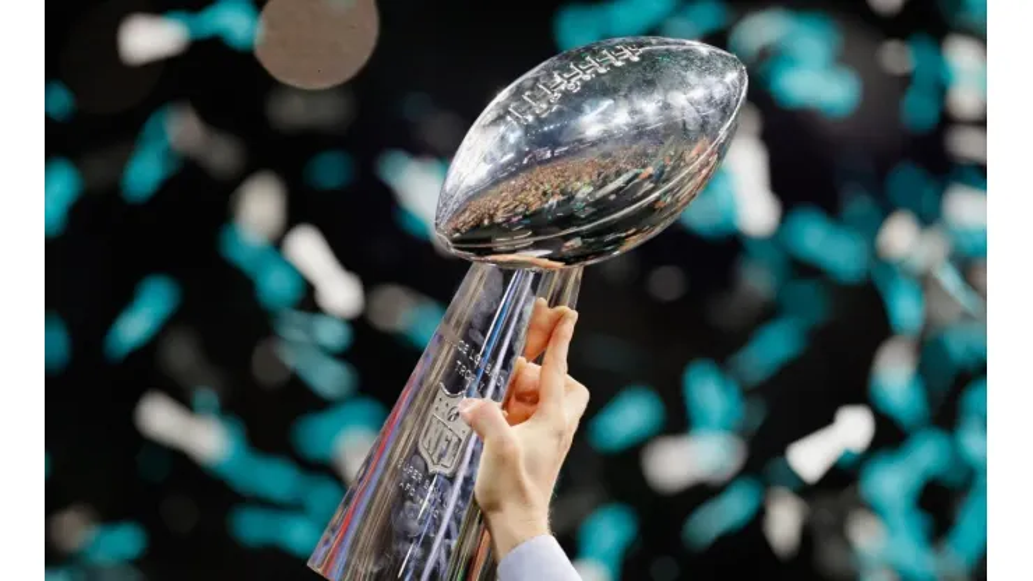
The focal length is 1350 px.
the camera and point 669,109 less than 2.4 metres apart? Answer yes or no.
Yes.
Checking: how far is the silver football on trophy near 589,152 from my camera right now?
Around 1.041 metres.
Find the depth of point 485,214.
Around 1.041 metres.
In this picture, how far from the camera is point 542,334?
Around 1.146 metres.
Give the 3D distance separating the silver football on trophy near 589,152 and point 542,334.
Around 0.181 metres.
How far does point 485,214 sit from point 518,454?
Around 0.191 metres.
Range to point 518,454?
Around 1.061 metres.
